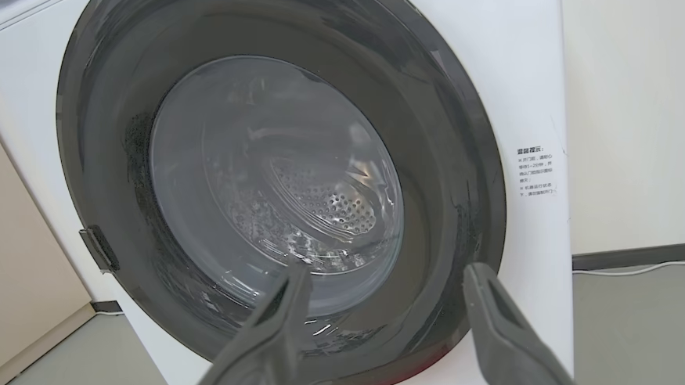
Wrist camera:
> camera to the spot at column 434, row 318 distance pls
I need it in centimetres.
Roughly 34.1 centimetres from the viewpoint.
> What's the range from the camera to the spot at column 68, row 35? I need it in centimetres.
It's about 36.9 centimetres away.
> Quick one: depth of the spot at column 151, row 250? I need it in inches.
I'd say 18.6 inches.
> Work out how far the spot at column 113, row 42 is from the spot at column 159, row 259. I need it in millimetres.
My estimate is 246 millimetres.
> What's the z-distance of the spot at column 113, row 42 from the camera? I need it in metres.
Close to 0.348 metres.
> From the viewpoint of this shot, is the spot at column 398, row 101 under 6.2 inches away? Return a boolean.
False
